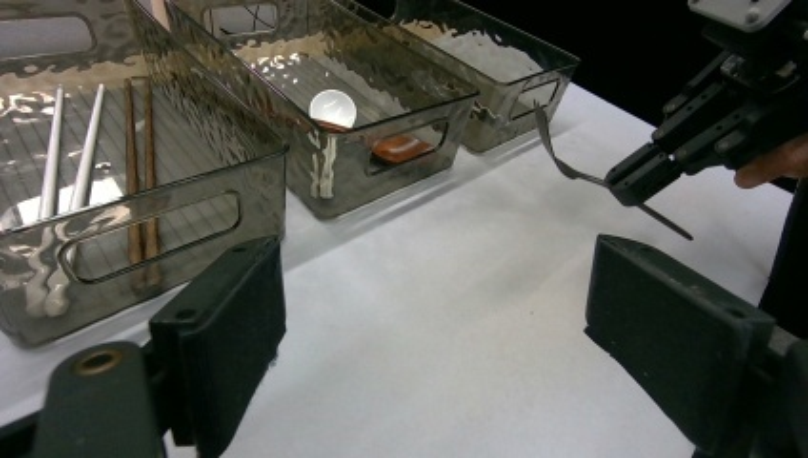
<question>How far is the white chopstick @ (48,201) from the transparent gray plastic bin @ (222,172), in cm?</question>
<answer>14.5 centimeters</answer>
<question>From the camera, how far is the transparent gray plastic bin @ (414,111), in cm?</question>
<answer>29.3 centimeters</answer>
